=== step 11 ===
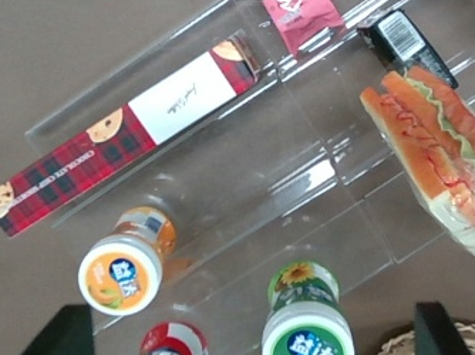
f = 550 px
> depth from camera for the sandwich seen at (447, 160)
284 mm
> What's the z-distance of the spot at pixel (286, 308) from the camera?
340 mm
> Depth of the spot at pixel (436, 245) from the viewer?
546 mm
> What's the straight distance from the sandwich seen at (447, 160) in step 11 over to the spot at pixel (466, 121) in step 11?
26 mm
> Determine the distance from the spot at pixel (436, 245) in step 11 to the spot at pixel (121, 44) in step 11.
368 mm
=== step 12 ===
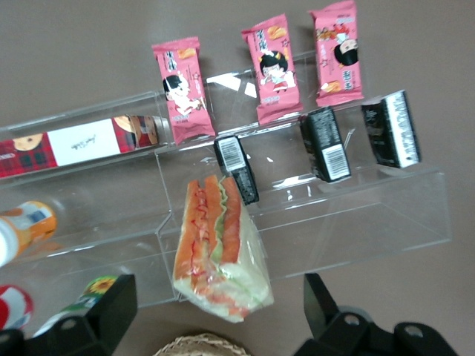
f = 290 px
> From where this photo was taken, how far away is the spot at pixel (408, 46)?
403 mm
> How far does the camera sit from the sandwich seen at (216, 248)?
193 mm
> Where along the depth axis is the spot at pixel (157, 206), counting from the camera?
436 mm
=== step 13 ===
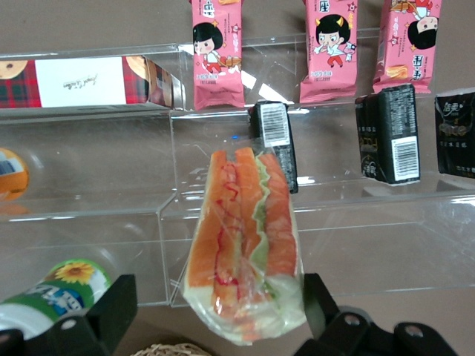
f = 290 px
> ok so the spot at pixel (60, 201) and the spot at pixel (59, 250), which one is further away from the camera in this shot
the spot at pixel (60, 201)
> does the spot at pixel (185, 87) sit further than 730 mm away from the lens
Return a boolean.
false
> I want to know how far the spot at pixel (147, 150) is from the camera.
357 mm
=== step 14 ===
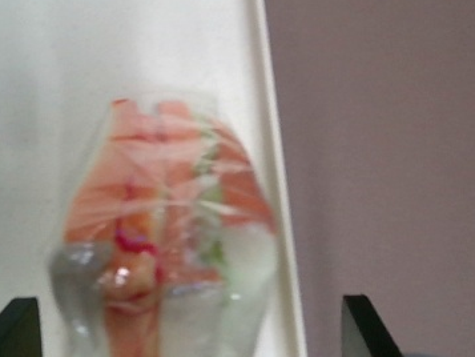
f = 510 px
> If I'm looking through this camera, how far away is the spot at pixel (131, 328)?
138 mm
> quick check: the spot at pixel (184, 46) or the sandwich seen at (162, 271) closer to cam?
the sandwich seen at (162, 271)
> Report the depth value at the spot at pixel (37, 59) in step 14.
199 mm
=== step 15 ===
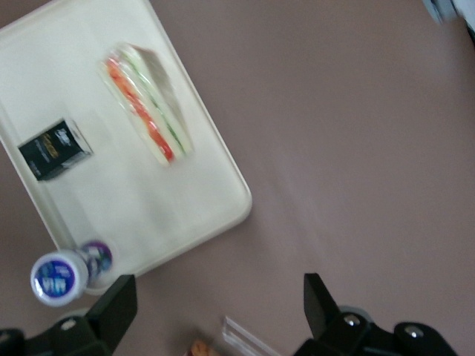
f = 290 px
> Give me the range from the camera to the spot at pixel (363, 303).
388 mm
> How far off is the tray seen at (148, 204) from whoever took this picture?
389 mm
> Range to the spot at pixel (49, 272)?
306 mm
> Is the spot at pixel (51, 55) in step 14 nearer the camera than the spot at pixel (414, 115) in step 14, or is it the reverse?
the spot at pixel (51, 55) in step 14
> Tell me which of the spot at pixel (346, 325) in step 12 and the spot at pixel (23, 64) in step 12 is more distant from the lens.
the spot at pixel (23, 64) in step 12
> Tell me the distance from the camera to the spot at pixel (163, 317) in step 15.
390 mm
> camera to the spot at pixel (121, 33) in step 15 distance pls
392 mm
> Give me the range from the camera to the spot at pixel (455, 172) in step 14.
240 mm
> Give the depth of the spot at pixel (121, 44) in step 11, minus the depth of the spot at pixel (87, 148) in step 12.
207 mm
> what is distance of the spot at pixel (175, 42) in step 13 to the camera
341 mm
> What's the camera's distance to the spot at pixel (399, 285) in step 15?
387 mm
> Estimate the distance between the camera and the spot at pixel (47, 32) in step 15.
393 mm
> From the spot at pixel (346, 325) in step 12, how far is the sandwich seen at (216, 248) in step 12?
112 mm
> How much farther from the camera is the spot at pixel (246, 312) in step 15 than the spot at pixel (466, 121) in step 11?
101 mm
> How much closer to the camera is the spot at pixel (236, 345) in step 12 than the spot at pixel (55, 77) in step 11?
87 mm
